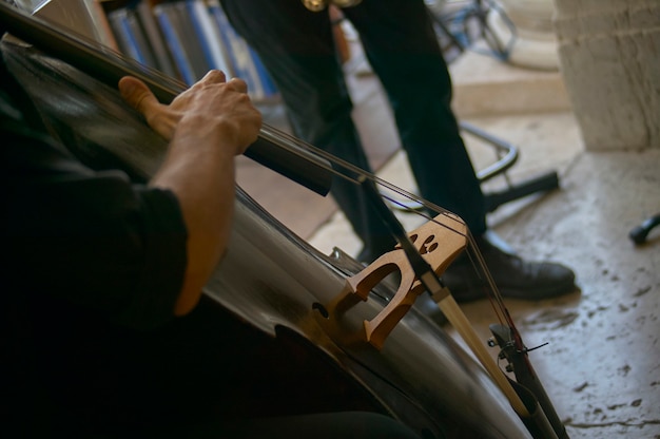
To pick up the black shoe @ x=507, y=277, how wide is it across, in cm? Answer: Somewhere near 8.8 centimeters.
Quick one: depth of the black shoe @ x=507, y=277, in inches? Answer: Its depth is about 109.8 inches.
